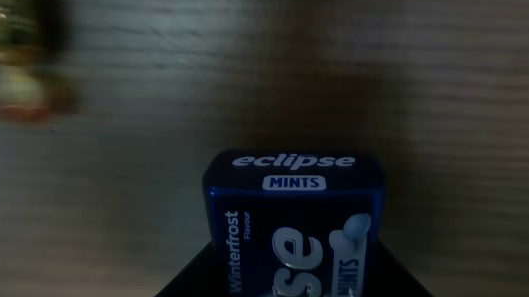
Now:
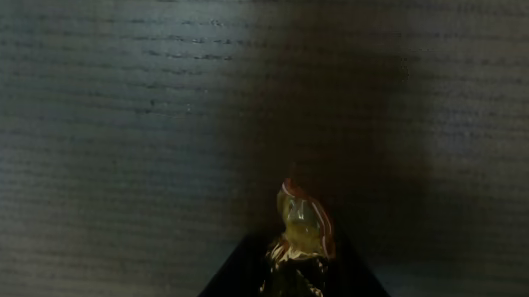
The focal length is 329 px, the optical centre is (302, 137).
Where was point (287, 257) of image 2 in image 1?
moved
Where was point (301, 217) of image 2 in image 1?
moved
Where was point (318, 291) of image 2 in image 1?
moved
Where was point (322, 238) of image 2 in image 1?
moved
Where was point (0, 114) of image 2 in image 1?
out of view
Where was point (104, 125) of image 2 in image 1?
out of view
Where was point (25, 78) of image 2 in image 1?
out of view
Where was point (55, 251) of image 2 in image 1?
out of view
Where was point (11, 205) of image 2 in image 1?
out of view
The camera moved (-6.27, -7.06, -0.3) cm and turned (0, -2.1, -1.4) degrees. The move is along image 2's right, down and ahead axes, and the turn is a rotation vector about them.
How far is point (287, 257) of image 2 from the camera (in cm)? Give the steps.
Match in image 1: it moved, so can't triangulate
Depth ≈ 7.8 cm
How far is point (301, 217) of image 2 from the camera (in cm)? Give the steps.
Match in image 1: it moved, so can't triangulate
Depth ≈ 7.8 cm
